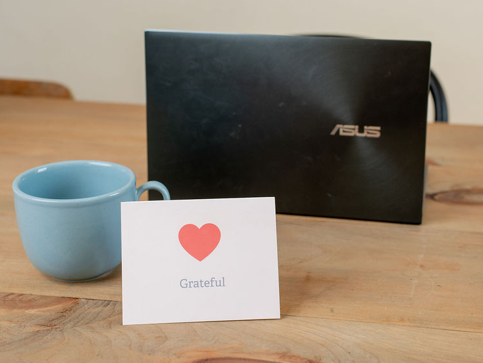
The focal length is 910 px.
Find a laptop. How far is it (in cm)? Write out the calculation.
Location: (291, 120)
Opposite edges: (147, 101), (424, 140)
Span in the image = √((424 − 147)² + (140 − 101)²) = 280 px
Physical span ≈ 31.1 cm
Distance = focal length × physical span / span in the image = 910 × 31.1 / 280 = 101.1 cm
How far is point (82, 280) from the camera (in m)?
0.882
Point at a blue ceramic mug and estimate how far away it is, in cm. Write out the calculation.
Location: (74, 216)
Opposite edges: (28, 257), (129, 168)
Span in the image = √((129 − 28)² + (257 − 168)²) = 135 px
Physical span ≈ 12.7 cm
Distance = focal length × physical span / span in the image = 910 × 12.7 / 135 = 85.6 cm
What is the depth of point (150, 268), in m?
0.829
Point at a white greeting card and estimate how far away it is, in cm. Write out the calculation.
Location: (199, 260)
Opposite edges: (123, 263), (276, 257)
Span in the image = √((276 − 123)² + (263 − 257)²) = 153 px
Physical span ≈ 14.2 cm
Distance = focal length × physical span / span in the image = 910 × 14.2 / 153 = 84.5 cm
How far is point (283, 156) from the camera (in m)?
1.018
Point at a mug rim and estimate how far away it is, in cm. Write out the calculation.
Location: (73, 200)
Opposite edges: (12, 188), (136, 179)
Span in the image = √((136 − 12)² + (188 − 179)²) = 124 px
Physical span ≈ 11.5 cm
Distance = focal length × physical span / span in the image = 910 × 11.5 / 124 = 84.4 cm
